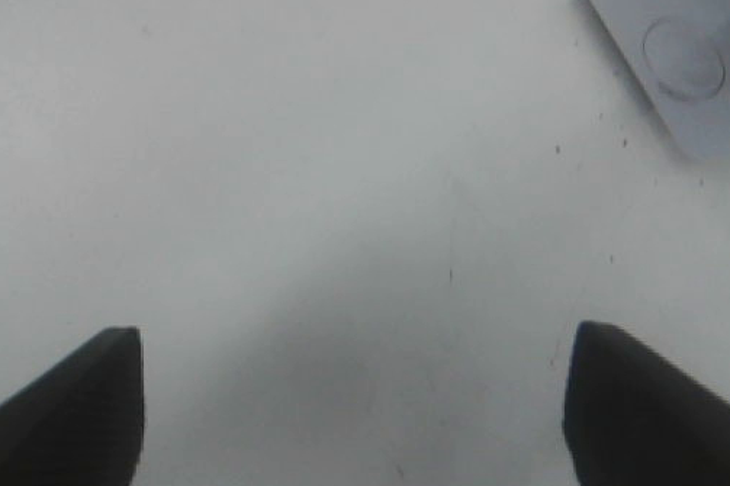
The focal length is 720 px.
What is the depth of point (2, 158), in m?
0.260
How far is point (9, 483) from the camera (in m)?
0.075
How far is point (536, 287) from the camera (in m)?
0.312
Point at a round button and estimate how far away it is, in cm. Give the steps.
Position in the image: (684, 58)
Endpoints: (649, 28), (715, 93)
Size in pixels = sqrt((715 - 649)^2 + (93 - 28)^2) = 93 px
True size ≈ 3.6 cm
Distance from the camera = focal length * true size / size in pixels = 720 * 3.6 / 93 = 27.9 cm
